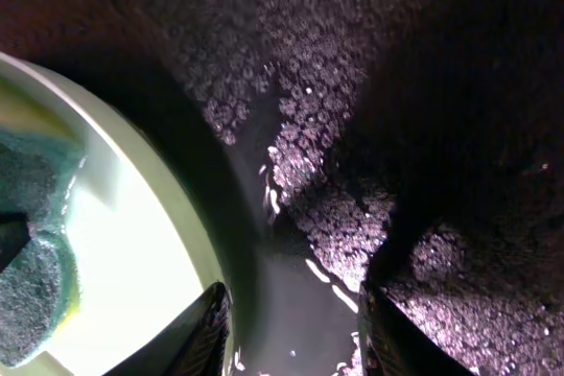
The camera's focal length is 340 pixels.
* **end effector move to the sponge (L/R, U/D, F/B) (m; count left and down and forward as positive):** 0.09, -0.03, 0.04
